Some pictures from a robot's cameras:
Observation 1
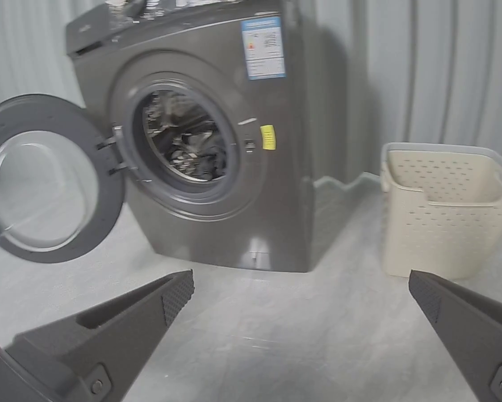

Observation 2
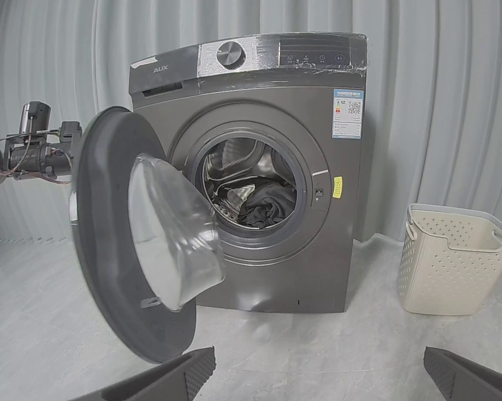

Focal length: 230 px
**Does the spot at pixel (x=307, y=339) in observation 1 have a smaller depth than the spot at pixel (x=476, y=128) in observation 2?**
Yes

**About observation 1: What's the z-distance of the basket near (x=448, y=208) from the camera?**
423 mm

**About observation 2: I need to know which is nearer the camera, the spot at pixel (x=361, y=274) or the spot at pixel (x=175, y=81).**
The spot at pixel (x=175, y=81)

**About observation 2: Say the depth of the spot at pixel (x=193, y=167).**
616 mm

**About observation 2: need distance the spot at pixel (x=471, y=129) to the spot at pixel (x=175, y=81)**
1257 mm

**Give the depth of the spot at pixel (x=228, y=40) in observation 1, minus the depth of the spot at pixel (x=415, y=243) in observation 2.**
-213 mm

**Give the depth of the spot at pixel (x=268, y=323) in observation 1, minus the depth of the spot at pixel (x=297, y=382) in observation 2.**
150 mm

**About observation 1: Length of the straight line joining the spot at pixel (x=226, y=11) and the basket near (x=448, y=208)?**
632 mm

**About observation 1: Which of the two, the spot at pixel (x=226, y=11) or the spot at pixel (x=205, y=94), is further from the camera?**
The spot at pixel (x=205, y=94)

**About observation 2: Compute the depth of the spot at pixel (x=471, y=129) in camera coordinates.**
756 mm

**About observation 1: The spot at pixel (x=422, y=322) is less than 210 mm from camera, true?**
No

